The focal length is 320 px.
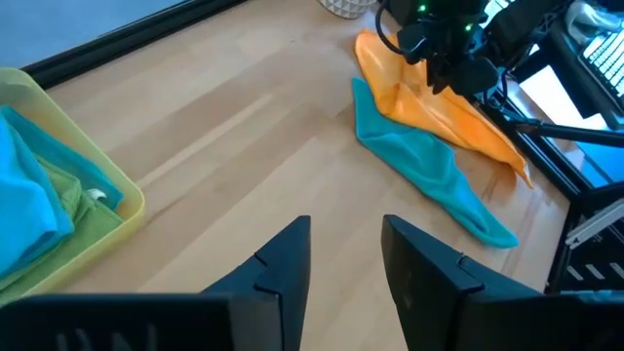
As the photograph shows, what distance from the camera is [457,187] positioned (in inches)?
20.50

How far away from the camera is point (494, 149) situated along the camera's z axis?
0.589 meters

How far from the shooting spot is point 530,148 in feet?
2.140

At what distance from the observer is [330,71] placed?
1.750ft

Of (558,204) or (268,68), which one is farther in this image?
(558,204)

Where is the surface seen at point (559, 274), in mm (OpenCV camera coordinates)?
(450, 176, 574)

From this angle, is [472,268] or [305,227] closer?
[472,268]

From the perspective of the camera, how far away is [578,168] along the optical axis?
70.2 cm

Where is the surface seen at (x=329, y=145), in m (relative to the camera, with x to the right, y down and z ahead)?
(0.022, -0.050, 0.480)

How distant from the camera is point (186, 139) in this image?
399 millimetres

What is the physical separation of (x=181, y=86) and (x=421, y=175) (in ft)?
1.247

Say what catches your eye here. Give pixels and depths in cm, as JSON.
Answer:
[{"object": "light blue towel", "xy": [29, 196], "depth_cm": 28.0}]

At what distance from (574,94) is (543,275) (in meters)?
0.506

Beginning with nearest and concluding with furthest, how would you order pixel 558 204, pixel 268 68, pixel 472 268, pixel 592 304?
1. pixel 592 304
2. pixel 472 268
3. pixel 268 68
4. pixel 558 204

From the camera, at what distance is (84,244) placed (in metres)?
0.307

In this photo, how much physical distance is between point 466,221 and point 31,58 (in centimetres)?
62.9

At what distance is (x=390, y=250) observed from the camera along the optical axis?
0.095 metres

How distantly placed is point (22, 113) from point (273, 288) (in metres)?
0.399
